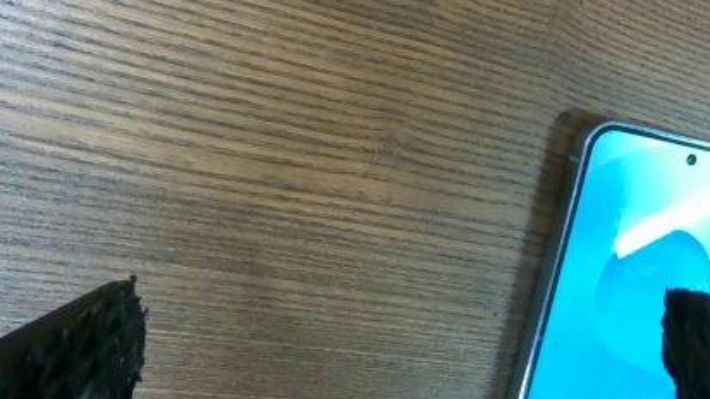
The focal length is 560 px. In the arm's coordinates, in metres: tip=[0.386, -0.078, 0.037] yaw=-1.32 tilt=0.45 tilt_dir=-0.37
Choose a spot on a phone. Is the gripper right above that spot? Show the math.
Phone: at (671, 205)
Where the gripper would land: (356, 233)
Error right in the image ≈ 0.090 m
Error up in the image ≈ 0.004 m
Image right, in the arm's axes = (cos(yaw), sin(yaw)) = (cos(-1.32), sin(-1.32)) = (0.248, -0.969)
Image up, in the arm's axes = (-sin(yaw), cos(yaw)) = (0.969, 0.248)
Move = error right · image right + error up · image up = 0.090 · (0.248, -0.969) + 0.004 · (0.969, 0.248) = (0.026, -0.086) m
New position = tip + move = (0.386, -0.078) + (0.026, -0.086) = (0.412, -0.164) m
Distance to move = √(0.026² + (-0.086)²) = 0.090 m
Lined up (within 0.02 m)? 0.090 ≥ 0.02, so no
